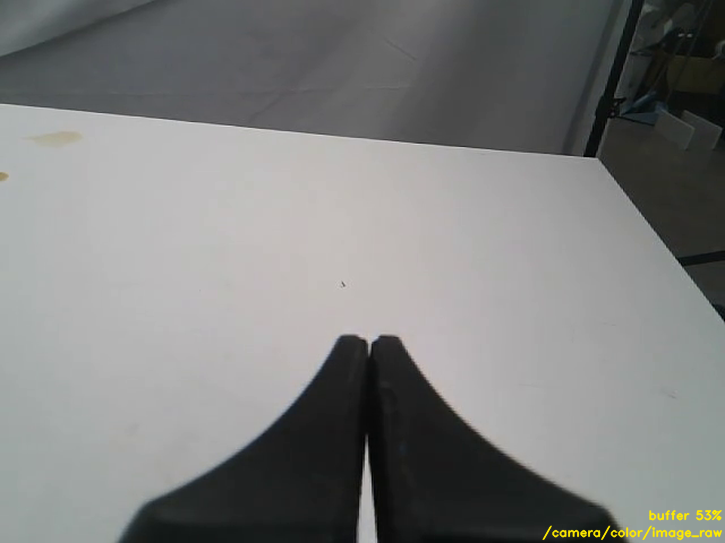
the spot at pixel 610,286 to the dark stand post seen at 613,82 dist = 838 mm
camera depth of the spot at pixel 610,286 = 485 mm
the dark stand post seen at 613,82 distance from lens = 1166 mm
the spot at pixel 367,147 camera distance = 674 mm
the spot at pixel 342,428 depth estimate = 79 mm
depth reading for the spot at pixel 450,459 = 70 mm
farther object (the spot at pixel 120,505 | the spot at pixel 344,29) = The spot at pixel 344,29
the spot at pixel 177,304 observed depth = 409 mm
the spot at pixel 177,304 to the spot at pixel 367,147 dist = 342 mm
